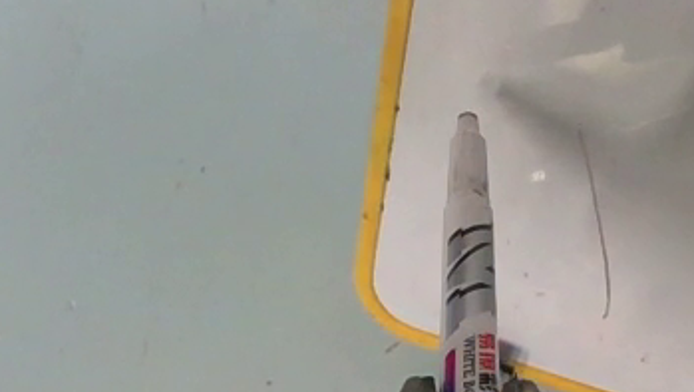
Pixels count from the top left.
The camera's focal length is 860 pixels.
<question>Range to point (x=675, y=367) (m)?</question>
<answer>0.222 m</answer>
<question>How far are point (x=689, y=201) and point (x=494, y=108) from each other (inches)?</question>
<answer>2.1 in</answer>
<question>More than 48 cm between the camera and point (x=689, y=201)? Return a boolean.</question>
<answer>False</answer>
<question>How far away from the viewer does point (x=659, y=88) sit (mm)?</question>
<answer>187 mm</answer>
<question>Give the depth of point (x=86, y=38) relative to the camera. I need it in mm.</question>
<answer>336 mm</answer>
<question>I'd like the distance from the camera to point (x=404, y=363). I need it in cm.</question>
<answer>27.8 cm</answer>
